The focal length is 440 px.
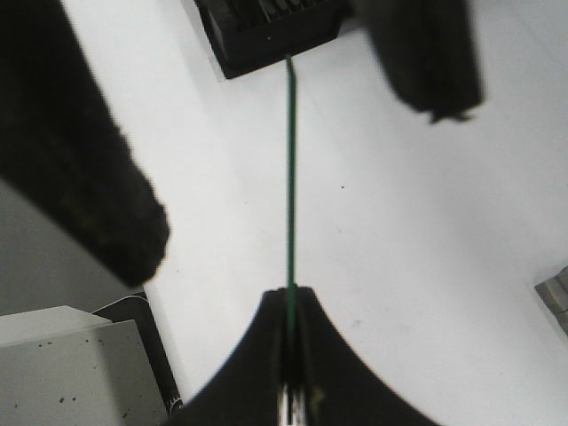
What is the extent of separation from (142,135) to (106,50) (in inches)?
3.35

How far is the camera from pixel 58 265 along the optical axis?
1136mm

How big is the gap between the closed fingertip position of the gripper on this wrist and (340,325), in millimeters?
155

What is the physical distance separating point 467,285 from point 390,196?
7.2 cm

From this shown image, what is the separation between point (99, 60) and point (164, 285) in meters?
0.19

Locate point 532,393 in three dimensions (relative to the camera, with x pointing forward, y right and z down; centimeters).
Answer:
(24.6, 14.0, 10.6)

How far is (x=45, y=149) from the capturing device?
0.06 m

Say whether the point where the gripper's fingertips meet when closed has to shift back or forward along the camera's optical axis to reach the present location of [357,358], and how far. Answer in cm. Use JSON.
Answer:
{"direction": "back", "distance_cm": 3.6}

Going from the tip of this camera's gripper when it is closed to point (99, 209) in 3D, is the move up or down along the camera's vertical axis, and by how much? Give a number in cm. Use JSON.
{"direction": "up", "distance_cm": 3.1}

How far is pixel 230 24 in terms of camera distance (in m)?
0.31

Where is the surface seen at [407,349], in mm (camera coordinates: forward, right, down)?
(256, 74, 85)

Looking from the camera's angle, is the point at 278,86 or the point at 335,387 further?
the point at 278,86

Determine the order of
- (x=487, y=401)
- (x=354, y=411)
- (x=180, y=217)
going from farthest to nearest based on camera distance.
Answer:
(x=180, y=217) → (x=487, y=401) → (x=354, y=411)

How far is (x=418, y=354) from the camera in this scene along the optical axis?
255 millimetres

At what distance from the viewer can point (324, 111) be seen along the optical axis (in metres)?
0.32

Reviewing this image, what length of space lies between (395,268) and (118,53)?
0.861 feet

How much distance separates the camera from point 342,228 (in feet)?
0.94

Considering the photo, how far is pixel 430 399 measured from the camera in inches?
9.70

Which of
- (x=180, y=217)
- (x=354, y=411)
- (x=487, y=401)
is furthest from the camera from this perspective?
(x=180, y=217)

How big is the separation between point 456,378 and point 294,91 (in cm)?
21.4

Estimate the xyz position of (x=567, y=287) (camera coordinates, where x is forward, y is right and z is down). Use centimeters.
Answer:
(25.6, 16.6, 4.9)

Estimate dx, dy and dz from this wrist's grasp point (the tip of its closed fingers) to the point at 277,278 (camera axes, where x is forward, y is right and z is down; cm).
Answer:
(15.8, -0.6, 1.5)

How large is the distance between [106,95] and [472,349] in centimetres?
30.2

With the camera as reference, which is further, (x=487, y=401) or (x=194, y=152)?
(x=194, y=152)

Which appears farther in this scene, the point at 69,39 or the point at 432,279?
the point at 432,279

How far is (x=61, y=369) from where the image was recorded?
0.62m

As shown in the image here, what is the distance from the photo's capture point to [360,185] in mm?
296
